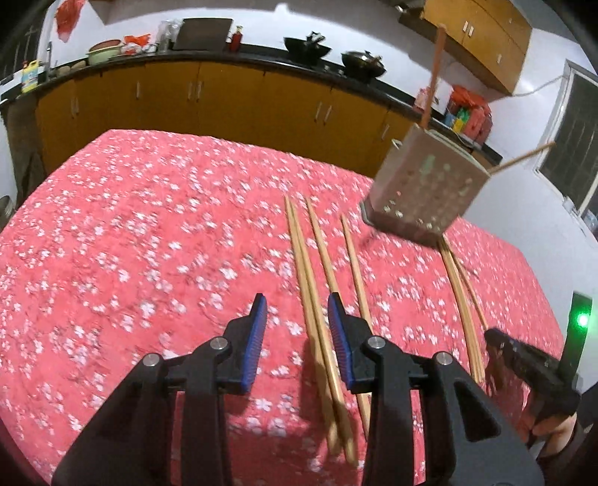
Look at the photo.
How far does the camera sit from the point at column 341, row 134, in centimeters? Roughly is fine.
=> Somewhere near 126 centimeters.
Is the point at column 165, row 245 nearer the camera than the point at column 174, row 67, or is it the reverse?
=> Should be the point at column 165, row 245.
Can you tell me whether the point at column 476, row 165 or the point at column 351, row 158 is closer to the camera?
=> It's the point at column 476, row 165.
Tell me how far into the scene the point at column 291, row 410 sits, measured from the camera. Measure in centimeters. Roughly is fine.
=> Close to 12 centimeters.
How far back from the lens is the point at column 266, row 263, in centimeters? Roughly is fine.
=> It's about 20 centimeters away.
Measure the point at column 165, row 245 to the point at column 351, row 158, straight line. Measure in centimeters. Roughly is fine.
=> Roughly 140 centimeters.
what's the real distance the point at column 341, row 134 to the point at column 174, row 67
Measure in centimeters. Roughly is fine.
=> Close to 109 centimeters.
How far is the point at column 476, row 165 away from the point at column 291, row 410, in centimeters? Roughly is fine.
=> About 31 centimeters apart.
